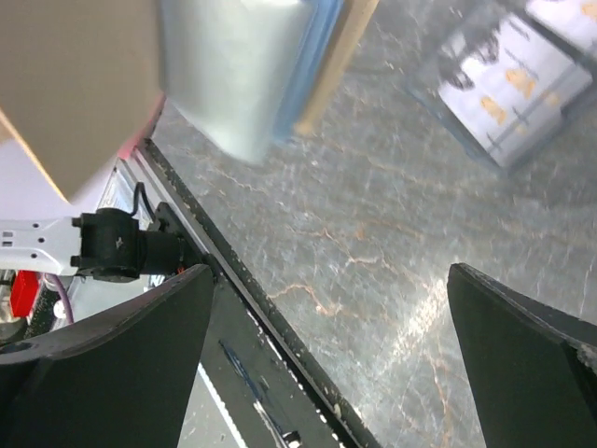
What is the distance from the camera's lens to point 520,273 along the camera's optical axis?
0.974 ft

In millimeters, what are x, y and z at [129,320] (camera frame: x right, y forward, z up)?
(-38, 94, -22)

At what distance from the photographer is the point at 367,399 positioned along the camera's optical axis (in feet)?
1.235

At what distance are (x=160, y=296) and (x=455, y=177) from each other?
296 millimetres

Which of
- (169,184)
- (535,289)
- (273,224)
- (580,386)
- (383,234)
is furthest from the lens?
(169,184)

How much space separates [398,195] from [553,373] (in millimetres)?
313

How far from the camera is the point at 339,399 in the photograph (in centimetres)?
40.4

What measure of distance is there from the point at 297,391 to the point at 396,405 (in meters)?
0.122

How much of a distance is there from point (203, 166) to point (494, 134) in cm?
43.0

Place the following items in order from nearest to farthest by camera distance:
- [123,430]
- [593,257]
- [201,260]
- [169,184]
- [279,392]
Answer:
1. [123,430]
2. [593,257]
3. [279,392]
4. [201,260]
5. [169,184]

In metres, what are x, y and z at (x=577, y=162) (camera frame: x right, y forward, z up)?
(0.206, 0.278, 0.045)

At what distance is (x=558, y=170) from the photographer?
0.287 meters

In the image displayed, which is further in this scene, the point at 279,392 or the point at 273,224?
the point at 273,224

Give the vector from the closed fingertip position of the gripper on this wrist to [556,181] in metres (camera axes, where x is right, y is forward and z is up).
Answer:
(0.182, 0.138, 0.050)

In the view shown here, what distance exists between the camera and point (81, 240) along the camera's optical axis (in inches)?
19.48

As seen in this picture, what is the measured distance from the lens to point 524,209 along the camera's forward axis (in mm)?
300

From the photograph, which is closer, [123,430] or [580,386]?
[580,386]

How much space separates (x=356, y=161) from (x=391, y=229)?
0.085 m

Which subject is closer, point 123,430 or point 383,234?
point 123,430

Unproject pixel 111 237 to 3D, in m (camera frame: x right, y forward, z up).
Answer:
(-0.225, 0.508, -0.016)

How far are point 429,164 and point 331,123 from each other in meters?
0.134

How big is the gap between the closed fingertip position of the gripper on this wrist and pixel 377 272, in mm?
247

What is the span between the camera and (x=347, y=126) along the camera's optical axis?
0.433 metres

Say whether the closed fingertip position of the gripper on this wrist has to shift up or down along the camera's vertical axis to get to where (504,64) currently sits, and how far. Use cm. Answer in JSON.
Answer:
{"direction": "up", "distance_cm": 14.2}

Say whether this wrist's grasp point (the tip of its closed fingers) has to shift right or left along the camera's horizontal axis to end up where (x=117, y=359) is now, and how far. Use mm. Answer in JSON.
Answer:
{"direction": "left", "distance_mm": 50}

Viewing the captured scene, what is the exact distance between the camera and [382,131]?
1.314ft

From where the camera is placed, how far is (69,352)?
74 millimetres
